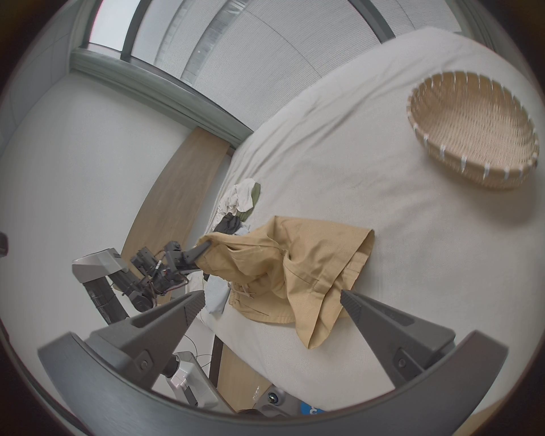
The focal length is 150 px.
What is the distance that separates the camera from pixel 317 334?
0.526 ft

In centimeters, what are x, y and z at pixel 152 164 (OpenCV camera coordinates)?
(-95.5, -42.9, 93.4)

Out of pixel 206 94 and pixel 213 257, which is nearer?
pixel 213 257

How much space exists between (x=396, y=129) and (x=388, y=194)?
0.178 meters

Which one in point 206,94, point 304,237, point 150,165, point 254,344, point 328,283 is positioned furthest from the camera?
point 206,94

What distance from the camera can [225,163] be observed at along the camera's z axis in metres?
1.403

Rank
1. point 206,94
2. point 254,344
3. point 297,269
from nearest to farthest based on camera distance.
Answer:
point 297,269 < point 254,344 < point 206,94

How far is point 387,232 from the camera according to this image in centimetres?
20.6

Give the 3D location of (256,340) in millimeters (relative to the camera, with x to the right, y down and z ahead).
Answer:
(-40, 308, 306)

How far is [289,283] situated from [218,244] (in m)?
0.185

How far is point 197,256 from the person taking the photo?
0.311 metres

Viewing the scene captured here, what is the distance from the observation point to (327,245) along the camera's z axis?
214 millimetres

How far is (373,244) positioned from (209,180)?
4.059 ft

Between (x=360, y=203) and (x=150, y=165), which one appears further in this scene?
(x=150, y=165)

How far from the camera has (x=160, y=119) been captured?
1.028 m

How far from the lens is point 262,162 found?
72.0 centimetres

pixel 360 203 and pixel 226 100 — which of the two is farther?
pixel 226 100

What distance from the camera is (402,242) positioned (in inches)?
7.10

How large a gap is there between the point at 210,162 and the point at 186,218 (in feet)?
1.817

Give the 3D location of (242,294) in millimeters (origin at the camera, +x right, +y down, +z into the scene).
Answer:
(-90, 229, 410)

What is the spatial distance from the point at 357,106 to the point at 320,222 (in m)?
0.426

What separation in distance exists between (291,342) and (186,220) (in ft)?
3.340

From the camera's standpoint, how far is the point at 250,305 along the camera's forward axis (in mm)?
366
